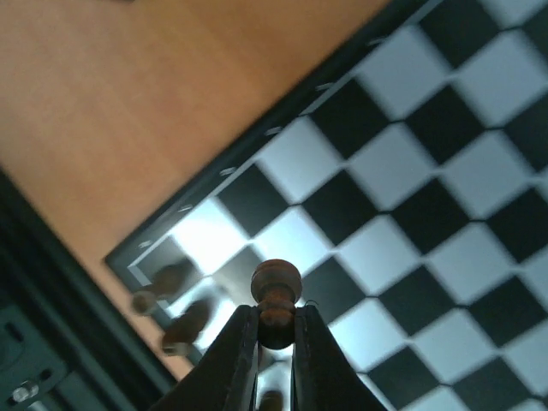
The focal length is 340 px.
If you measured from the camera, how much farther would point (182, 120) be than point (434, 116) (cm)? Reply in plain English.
Depth-wise, point (182, 120) exceeds point (434, 116) by 3.2cm.
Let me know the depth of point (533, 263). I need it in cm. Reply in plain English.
The distance from the camera to point (533, 263) comes out to 16.4cm.
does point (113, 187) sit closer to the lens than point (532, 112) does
no
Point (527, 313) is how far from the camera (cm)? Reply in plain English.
From the viewpoint of this photo, point (527, 313) is 16.8cm away.
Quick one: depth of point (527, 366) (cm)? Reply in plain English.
In this image, the depth of point (527, 366) is roughly 17.2cm.
